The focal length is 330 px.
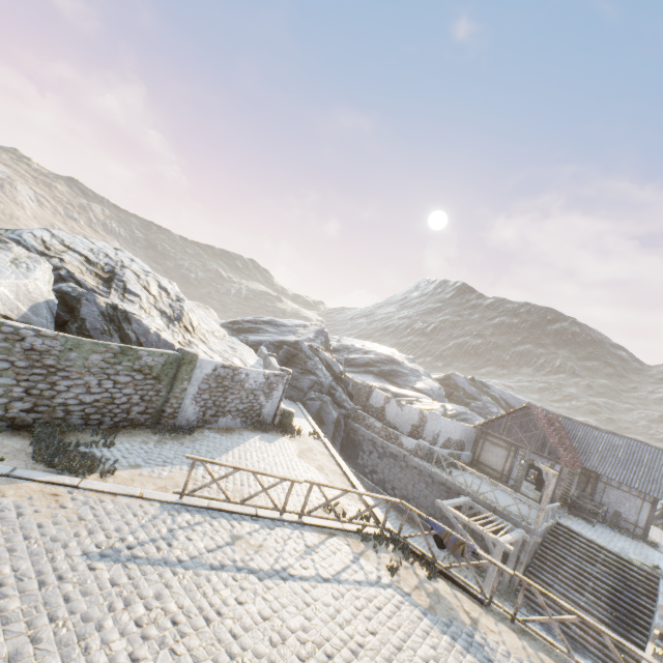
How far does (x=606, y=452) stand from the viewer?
79.3 ft

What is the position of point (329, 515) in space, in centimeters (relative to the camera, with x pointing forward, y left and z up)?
(1098, 5, -609)

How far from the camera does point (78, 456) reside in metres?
9.09

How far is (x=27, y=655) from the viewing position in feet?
14.9

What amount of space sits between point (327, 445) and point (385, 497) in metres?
7.15

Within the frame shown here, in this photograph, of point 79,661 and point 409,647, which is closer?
point 79,661

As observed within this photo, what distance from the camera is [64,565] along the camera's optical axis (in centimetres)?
604

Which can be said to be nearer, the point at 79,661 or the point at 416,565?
the point at 79,661

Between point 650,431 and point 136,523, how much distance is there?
94407 mm

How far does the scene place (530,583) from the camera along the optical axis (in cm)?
874

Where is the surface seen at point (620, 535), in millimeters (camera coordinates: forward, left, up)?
(20719, -18032, -12723)

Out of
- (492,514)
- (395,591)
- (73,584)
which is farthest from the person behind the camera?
(492,514)

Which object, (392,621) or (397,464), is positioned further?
(397,464)

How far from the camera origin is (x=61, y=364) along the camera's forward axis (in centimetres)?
1009

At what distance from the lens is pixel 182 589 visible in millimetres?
6375

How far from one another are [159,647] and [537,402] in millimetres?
88728

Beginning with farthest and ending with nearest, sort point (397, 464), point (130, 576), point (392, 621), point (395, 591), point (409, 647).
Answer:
point (397, 464) → point (395, 591) → point (392, 621) → point (409, 647) → point (130, 576)

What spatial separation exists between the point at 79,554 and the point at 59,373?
5.93m

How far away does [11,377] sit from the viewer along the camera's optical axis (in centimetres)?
929

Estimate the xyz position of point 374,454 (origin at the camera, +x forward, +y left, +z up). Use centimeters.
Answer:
(2397, -311, -888)

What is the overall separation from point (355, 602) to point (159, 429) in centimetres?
930

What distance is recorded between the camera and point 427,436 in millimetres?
22891

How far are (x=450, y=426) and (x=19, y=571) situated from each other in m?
23.1
